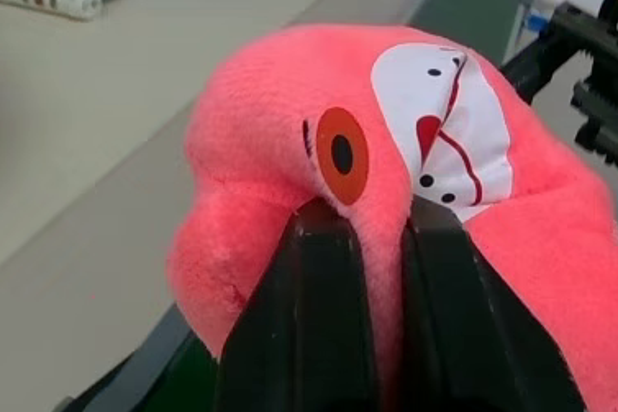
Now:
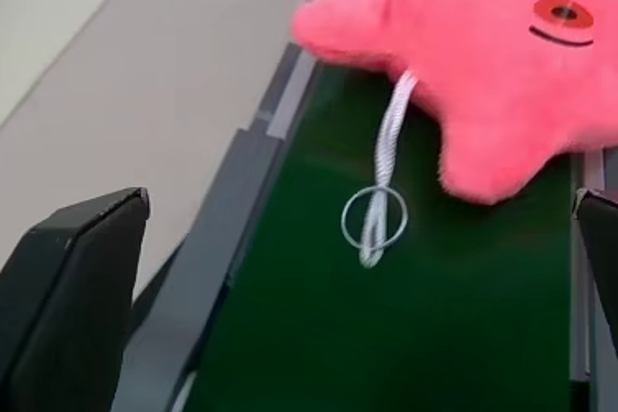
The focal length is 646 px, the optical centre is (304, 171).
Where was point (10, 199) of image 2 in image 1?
[23, 298]
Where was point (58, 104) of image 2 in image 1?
[73, 233]
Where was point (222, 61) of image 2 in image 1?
hidden
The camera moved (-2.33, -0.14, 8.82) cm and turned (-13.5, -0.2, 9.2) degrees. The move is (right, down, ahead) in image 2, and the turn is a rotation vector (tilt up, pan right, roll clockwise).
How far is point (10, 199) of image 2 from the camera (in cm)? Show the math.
Same point in image 1: (23, 298)
Lens distortion: small
With the camera's turn undone = (23, 298) rotated by (13.5, 0.2, -9.2) degrees = (44, 187)
Parallax in x = 44 - 10 = 34 px
Pixels from centre = 44 - 304 = -260 px
Depth = (focal length * move right - pixels from centre * move ahead) / parallax = (646 * (-2.33) - (-260) * 8.82) / 34 = (-1505.18 - (-2293.2)) / 34 = 788.02 / 34 = 23.2 cm
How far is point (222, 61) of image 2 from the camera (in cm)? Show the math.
Same point in image 1: hidden, so can't triangulate
Depth by eye ≈ 28.6 cm
